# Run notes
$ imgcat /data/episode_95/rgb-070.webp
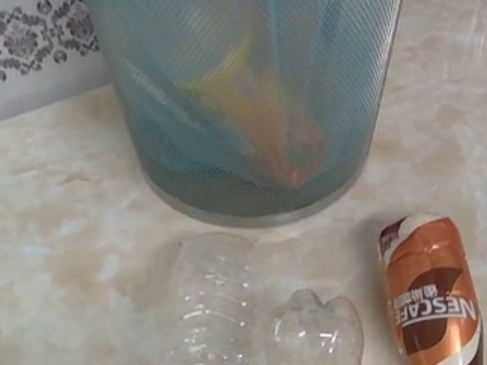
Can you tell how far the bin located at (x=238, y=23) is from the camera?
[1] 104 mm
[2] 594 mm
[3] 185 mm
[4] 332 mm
4
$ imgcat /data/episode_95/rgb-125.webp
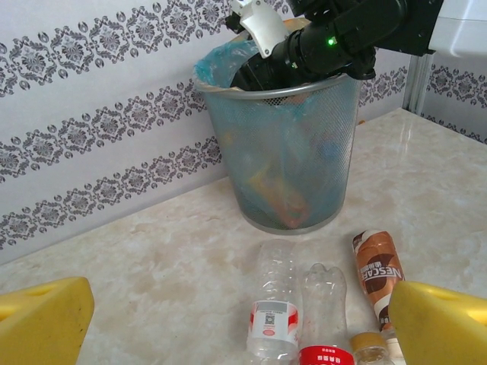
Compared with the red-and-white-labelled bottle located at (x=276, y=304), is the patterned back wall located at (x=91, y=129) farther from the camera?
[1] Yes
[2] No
1
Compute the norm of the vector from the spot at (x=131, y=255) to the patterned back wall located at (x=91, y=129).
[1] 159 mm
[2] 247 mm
2
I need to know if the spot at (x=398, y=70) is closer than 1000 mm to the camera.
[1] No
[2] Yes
2
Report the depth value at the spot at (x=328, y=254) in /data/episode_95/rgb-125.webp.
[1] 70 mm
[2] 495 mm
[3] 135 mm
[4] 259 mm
2
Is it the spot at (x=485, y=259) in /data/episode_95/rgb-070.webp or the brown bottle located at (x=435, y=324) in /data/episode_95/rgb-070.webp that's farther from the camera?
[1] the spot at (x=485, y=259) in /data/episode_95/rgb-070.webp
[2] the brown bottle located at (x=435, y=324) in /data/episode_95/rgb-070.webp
1
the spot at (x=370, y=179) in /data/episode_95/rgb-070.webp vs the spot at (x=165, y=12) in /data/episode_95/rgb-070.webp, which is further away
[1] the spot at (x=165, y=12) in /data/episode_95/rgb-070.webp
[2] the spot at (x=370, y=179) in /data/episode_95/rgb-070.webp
2
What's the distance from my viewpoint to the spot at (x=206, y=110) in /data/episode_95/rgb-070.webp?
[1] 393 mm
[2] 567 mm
1
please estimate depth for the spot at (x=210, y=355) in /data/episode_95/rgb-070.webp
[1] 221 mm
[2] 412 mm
2
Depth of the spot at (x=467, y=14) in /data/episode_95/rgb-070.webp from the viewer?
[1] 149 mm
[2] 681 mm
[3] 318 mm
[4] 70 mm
2
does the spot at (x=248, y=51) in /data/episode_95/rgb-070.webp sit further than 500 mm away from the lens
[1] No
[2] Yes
1
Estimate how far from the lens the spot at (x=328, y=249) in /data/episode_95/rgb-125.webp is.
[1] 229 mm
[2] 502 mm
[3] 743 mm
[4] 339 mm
2
